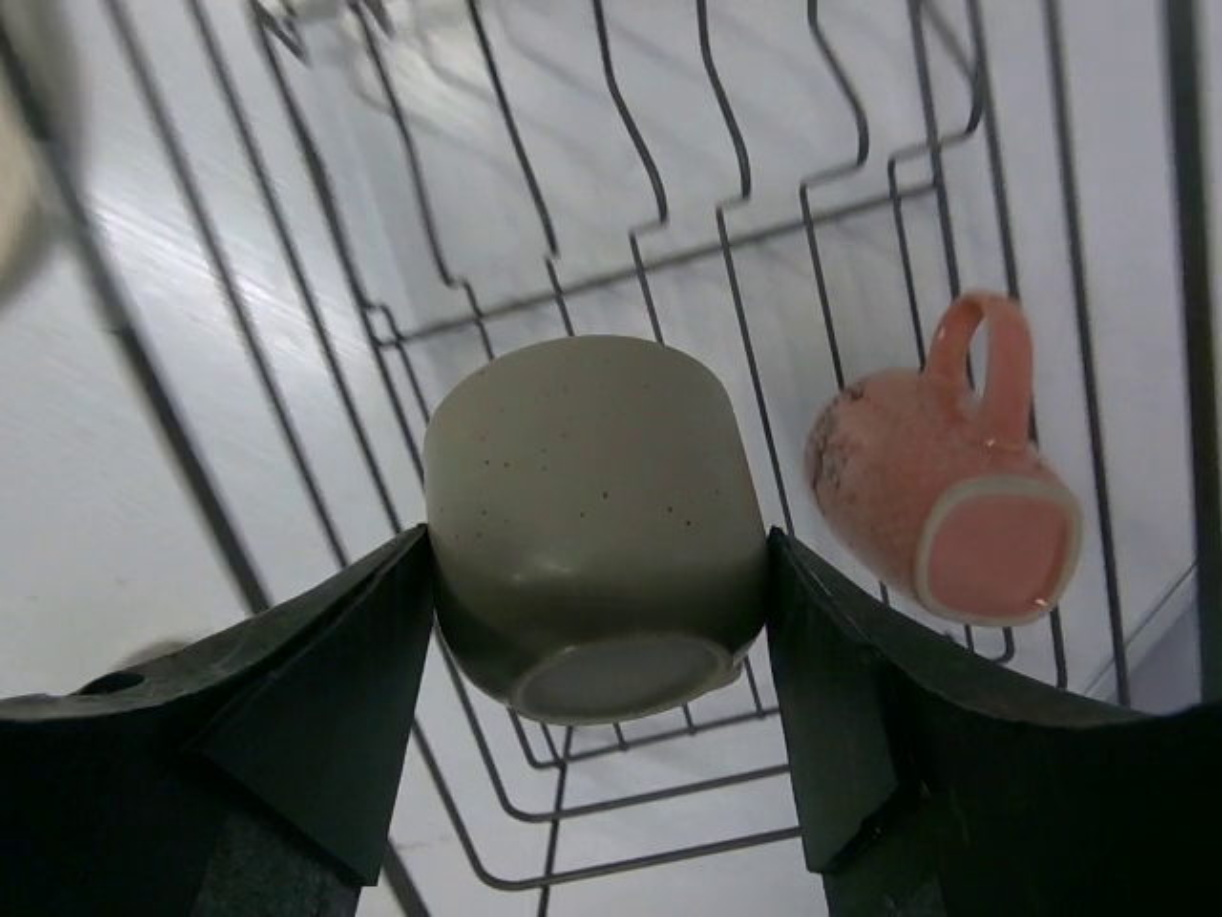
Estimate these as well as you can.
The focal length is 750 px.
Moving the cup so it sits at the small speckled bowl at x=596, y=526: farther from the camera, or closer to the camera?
closer
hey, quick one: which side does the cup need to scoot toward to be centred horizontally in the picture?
left
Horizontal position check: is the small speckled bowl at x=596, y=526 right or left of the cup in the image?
left
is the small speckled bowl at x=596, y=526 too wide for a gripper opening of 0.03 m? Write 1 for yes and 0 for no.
1
